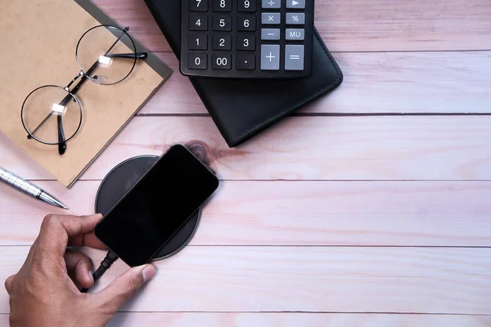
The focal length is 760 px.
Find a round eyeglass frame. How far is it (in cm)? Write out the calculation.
Pixel: (69, 91)
Edge pixels: (29, 137), (128, 28)
Size in pixels = √((128 - 29)² + (137 - 28)²) = 147 px
Physical size ≈ 14.6 cm
Depth = focal length × physical size / size in pixels = 760 × 14.6 / 147 = 75.5 cm
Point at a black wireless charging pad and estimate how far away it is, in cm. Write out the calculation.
Pixel: (124, 184)
Edge pixels: (110, 171), (186, 244)
Size in pixels = √((186 - 110)² + (244 - 171)²) = 105 px
Physical size ≈ 10.4 cm
Depth = focal length × physical size / size in pixels = 760 × 10.4 / 105 = 75.3 cm
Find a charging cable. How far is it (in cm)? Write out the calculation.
Pixel: (103, 267)
Edge pixels: (83, 292), (114, 253)
Size in pixels = √((114 - 83)² + (292 - 253)²) = 50 px
Physical size ≈ 4.9 cm
Depth = focal length × physical size / size in pixels = 760 × 4.9 / 50 = 74.5 cm
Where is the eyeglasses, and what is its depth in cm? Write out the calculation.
Pixel: (61, 101)
Edge pixels: (30, 137), (128, 28)
Size in pixels = √((128 - 30)² + (137 - 28)²) = 147 px
Physical size ≈ 14.6 cm
Depth = focal length × physical size / size in pixels = 760 × 14.6 / 147 = 75.5 cm
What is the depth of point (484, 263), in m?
0.749
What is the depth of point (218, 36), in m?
0.712
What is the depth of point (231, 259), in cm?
75.6
